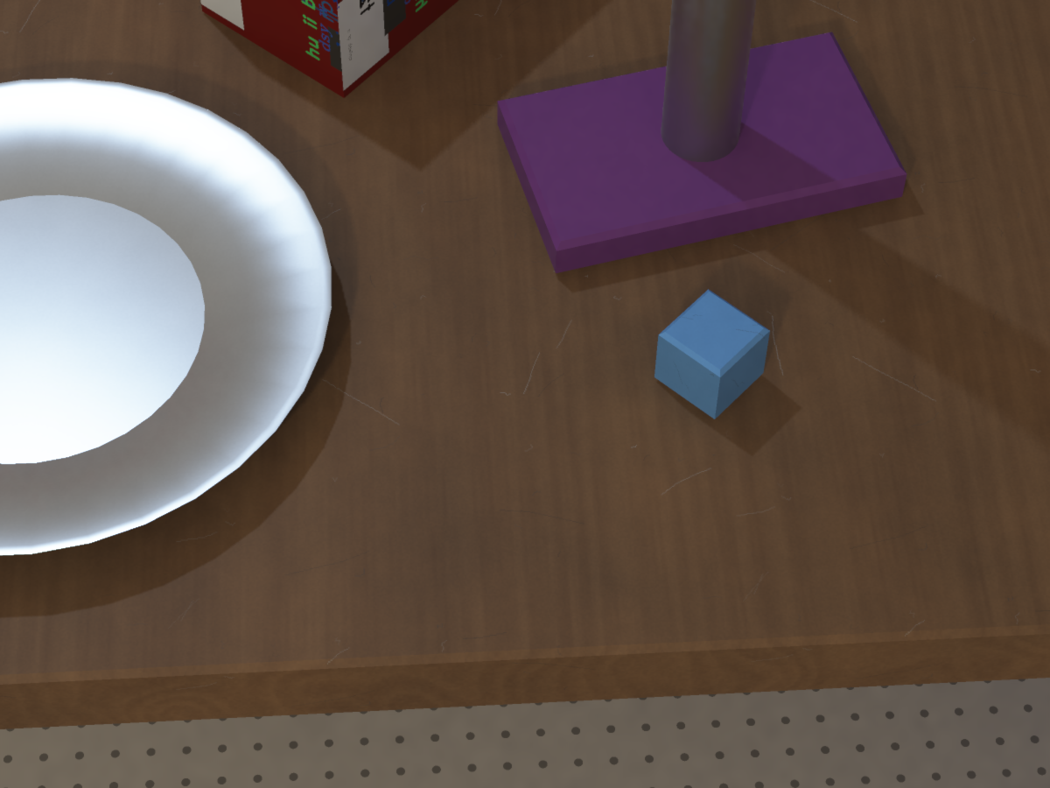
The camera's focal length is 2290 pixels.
How far from the camera would you say the cube at (711, 354) is?
A. 263.9 cm B. 68.7 cm C. 35.0 cm D. 134.6 cm
Answer: B. 68.7 cm
Let me know the depth of the surface at (283, 617).
A. 592.8 cm B. 285.0 cm C. 65.8 cm D. 137.0 cm
Answer: C. 65.8 cm
Give me the depth of the surface at (685, 120).
A. 13.4 cm B. 23.6 cm C. 73.2 cm D. 41.5 cm
Answer: C. 73.2 cm
Is the surface at (284, 195) less than 30 cm from the camera?
A. No B. Yes
Answer: A. No
Give me the depth of the surface at (440, 485).
A. 31.5 cm B. 68.6 cm C. 6.6 cm D. 14.5 cm
Answer: B. 68.6 cm
the depth at the surface at (797, 179)?
A. 116.1 cm B. 74.1 cm
Answer: B. 74.1 cm
Give me the range from the camera to the surface at (610, 441).
A. 108.2 cm B. 69.7 cm
Answer: B. 69.7 cm
Give me the range from the camera to the surface at (792, 257).
A. 74.1 cm B. 37.2 cm
Answer: A. 74.1 cm
